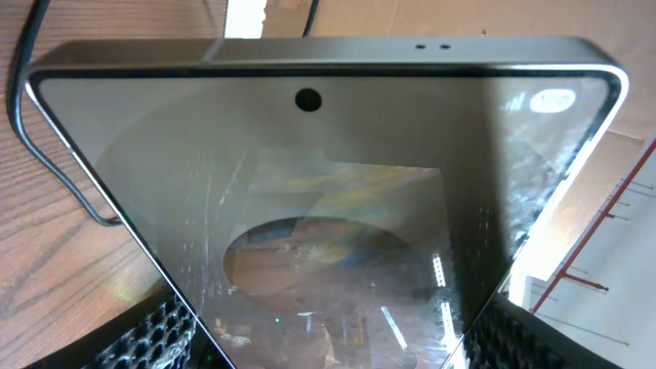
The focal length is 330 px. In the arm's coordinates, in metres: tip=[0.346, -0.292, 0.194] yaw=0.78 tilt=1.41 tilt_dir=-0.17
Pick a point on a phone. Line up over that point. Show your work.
Phone: at (329, 173)
Spot straight below the gripper: (327, 303)
Offset right in the picture ≈ 0.029 m
Offset up in the picture ≈ 0.038 m
Picture right, in the arm's axes = (cos(yaw), sin(yaw)) = (cos(0.78), sin(0.78)) = (0.711, 0.703)
Picture up, in the arm's axes = (-sin(yaw), cos(yaw)) = (-0.703, 0.711)
Move = offset right · picture right + offset up · picture up = 0.029 · (0.711, 0.703) + 0.038 · (-0.703, 0.711) = (-0.006, 0.047) m
New position = tip + move = (0.346, -0.292) + (-0.006, 0.047) = (0.340, -0.245) m
Length of the move = √((-0.006)² + 0.047²) = 0.047 m
Lined up already (within 0.02 m)? 0.047 ≥ 0.02, so no
